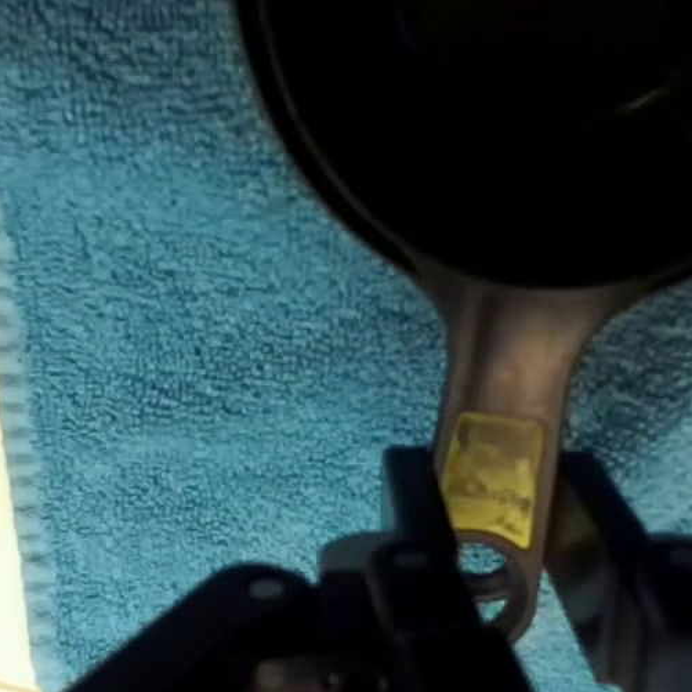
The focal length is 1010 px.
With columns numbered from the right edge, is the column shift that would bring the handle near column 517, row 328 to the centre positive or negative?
positive
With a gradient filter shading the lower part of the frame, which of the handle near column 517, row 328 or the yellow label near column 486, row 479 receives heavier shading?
the yellow label
